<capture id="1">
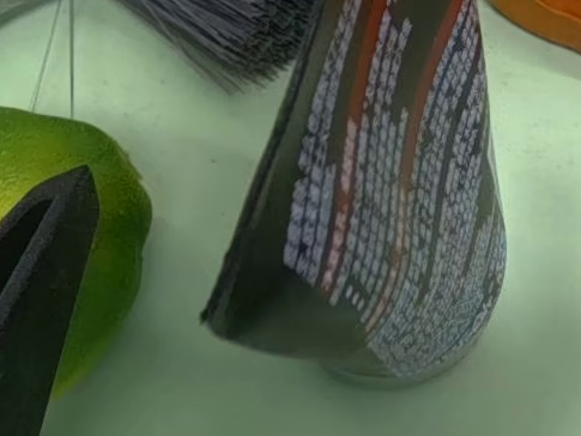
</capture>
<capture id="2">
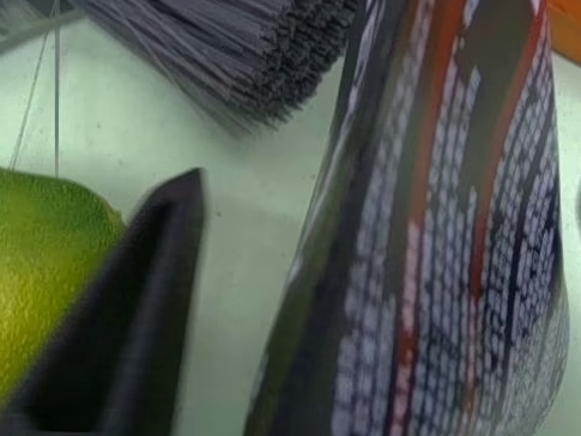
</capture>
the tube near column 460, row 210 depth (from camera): 7 cm
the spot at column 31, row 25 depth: 19 cm
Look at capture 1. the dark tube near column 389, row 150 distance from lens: 9 cm
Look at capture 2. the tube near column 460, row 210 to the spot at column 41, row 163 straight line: 15 cm
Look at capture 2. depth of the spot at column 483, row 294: 7 cm
